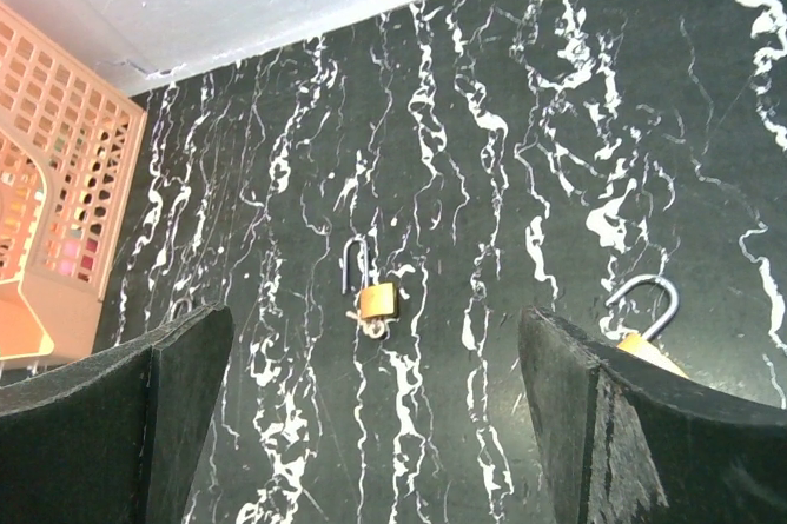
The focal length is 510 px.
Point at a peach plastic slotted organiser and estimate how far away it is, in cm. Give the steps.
Position in the image: (20, 131)
Opposite edges: (21, 20), (21, 365)
Size in the image = 365 − 20 = 345 px
True size ≈ 35.3 cm
Distance = focal length × true size ÷ size in the image = 510 × 35.3 ÷ 345 = 52.2 cm
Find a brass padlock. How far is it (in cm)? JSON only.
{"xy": [377, 296], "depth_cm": 41.5}
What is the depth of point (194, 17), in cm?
58.9
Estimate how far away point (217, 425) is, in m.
0.44
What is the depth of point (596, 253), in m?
0.37
